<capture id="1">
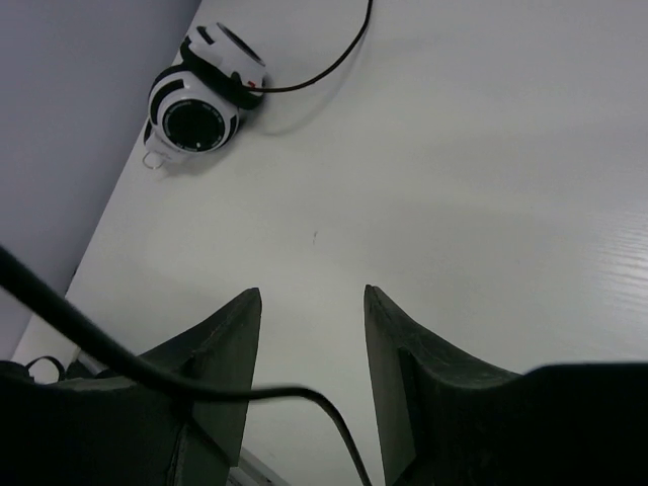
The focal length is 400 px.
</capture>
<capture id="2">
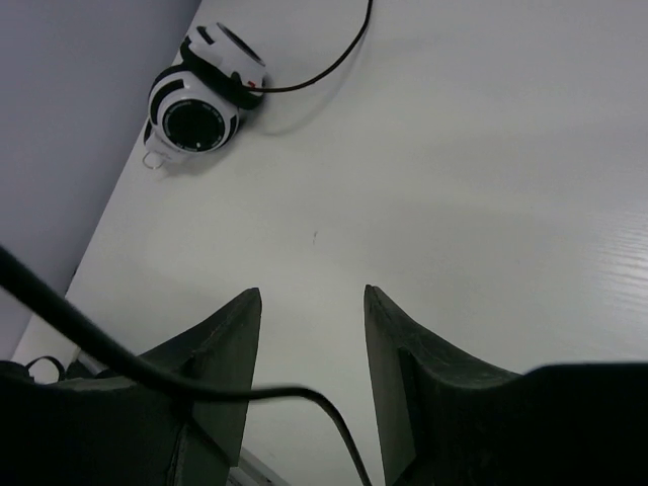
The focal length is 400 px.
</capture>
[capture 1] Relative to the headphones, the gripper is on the right.
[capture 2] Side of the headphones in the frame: left.
